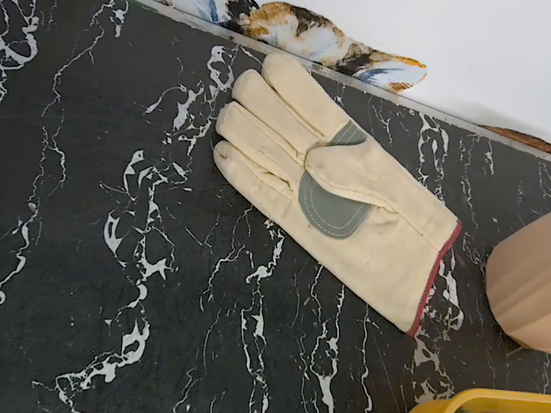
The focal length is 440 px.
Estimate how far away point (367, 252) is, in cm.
38.7
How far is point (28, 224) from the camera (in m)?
0.297
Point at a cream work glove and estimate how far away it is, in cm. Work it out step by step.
Position in the image: (308, 167)
Endpoints: (233, 92), (430, 286)
Size in the image = sqrt((430 - 233)^2 + (286 - 92)^2) = 276 px
Real size ≈ 24.2 cm
Distance = focal length * real size / size in the image = 440 * 24.2 / 276 = 38.6 cm
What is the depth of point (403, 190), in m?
0.417
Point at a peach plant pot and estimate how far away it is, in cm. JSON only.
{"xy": [546, 300], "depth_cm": 36.2}
